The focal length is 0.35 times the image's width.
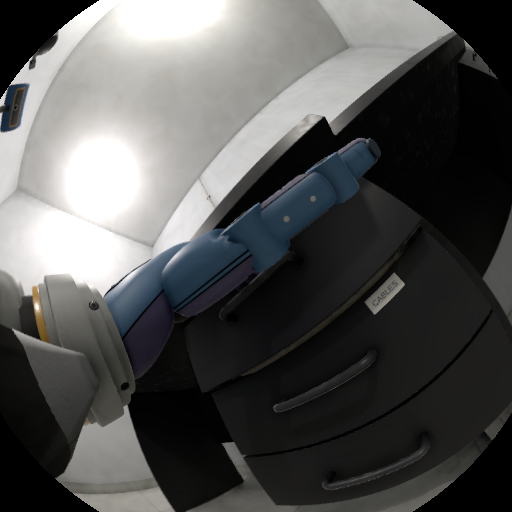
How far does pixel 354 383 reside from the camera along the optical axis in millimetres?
135

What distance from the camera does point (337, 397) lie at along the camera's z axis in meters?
0.138

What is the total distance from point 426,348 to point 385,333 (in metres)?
0.051

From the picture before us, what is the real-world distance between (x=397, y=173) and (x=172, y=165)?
218.7 centimetres

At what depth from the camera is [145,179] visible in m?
1.747

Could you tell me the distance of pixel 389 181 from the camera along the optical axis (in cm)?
29.3

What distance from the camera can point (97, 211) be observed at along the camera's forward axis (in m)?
1.635

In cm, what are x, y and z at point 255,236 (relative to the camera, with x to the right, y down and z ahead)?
(0.0, -0.7, 6.3)

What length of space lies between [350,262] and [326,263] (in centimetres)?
2.7

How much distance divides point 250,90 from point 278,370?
2469 millimetres

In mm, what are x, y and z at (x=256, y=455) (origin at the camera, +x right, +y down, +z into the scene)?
(1, 299, 151)

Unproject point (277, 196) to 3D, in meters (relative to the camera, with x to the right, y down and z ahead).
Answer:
(0.008, -0.022, 0.064)

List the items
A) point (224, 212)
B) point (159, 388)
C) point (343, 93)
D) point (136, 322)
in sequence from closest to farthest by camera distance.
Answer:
point (136, 322), point (224, 212), point (159, 388), point (343, 93)

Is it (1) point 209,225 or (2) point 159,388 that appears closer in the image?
(1) point 209,225

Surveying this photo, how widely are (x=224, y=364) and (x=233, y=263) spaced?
22.0 centimetres

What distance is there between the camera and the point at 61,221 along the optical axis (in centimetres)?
124.5

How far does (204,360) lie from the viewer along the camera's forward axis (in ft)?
0.810

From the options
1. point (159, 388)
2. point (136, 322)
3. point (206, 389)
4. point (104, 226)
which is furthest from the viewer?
point (104, 226)

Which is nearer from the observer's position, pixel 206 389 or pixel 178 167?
pixel 206 389

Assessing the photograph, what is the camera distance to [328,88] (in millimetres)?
1118

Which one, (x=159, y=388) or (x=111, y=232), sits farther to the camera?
(x=111, y=232)

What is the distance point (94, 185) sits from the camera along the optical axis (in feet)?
4.336

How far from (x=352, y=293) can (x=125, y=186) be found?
2.405 metres
